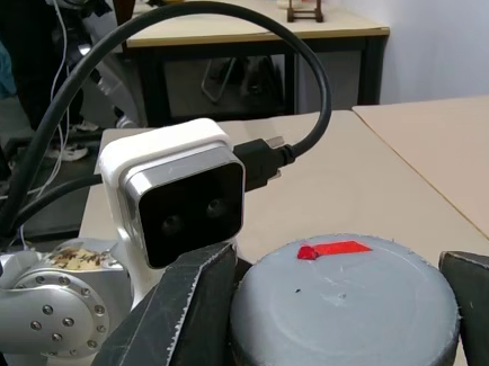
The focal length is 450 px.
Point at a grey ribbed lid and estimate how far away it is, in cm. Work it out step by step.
Position in the image: (339, 322)
Opposite edges: (232, 329), (458, 329)
Size in the image = 458 - 232 = 226 px
True size ≈ 4.2 cm
Depth = focal length · true size / size in the image = 450 · 4.2 / 226 = 8.4 cm
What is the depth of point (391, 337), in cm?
8.0
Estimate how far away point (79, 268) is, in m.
0.236
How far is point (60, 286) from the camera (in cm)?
23.2
